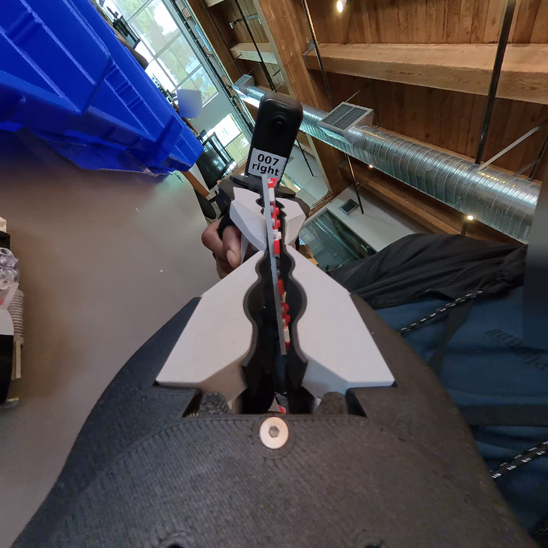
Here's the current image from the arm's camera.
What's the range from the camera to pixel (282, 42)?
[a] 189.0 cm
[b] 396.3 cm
b
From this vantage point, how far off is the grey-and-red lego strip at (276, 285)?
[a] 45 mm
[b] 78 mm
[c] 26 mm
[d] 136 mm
d
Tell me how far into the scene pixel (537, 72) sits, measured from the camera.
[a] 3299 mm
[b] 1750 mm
b
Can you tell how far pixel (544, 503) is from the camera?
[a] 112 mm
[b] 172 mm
b
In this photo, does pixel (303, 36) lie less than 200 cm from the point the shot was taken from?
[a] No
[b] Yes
a
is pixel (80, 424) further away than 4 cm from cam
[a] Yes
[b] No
a
